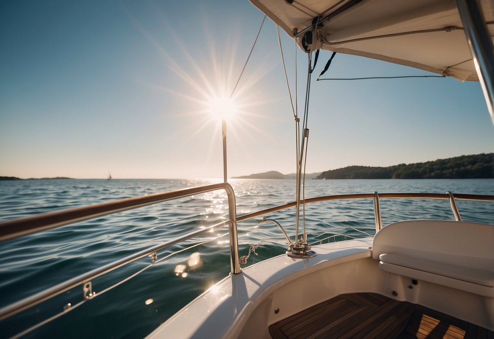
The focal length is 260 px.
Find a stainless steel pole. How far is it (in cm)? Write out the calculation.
Location: (224, 149)
Endpoints: (224, 119), (225, 181)
Apparent span = √((225 − 224)² + (181 − 119)²) = 62 px
Actual span ≈ 36.9 cm
Distance = focal length × actual span ÷ apparent span = 260 × 36.9 ÷ 62 = 154.7 cm
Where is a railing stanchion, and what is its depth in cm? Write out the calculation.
Location: (232, 232)
Endpoints: (229, 183), (236, 274)
Apparent span = √((236 − 229)² + (274 − 183)²) = 91 px
Actual span ≈ 53.3 cm
Distance = focal length × actual span ÷ apparent span = 260 × 53.3 ÷ 91 = 152.3 cm
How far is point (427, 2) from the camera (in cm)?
156.2
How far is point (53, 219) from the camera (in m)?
0.753
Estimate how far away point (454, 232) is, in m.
1.798
